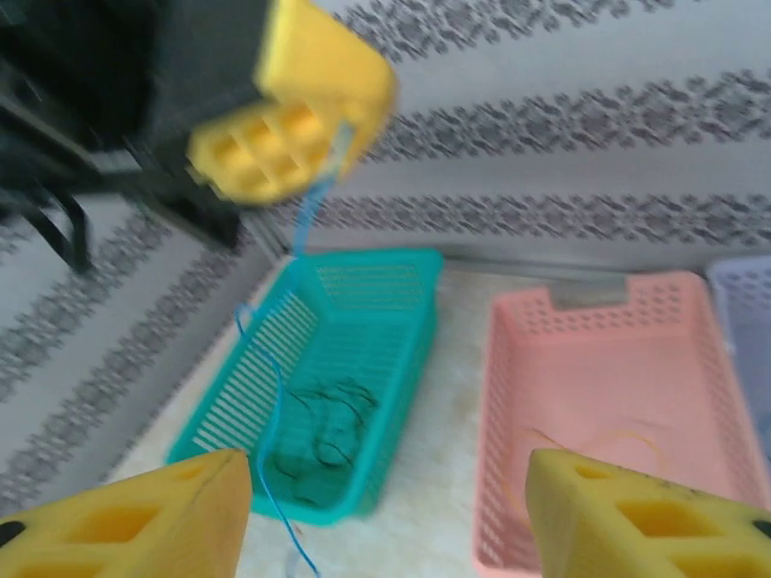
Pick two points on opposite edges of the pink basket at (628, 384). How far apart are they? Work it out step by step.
True size ≈ 22.0 cm
Edges: (480, 447), (733, 372)
Size in pixels = √((733 − 480)² + (447 − 372)²) = 264 px
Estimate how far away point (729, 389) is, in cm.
38.6
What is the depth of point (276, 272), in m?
0.930
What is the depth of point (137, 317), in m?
0.782
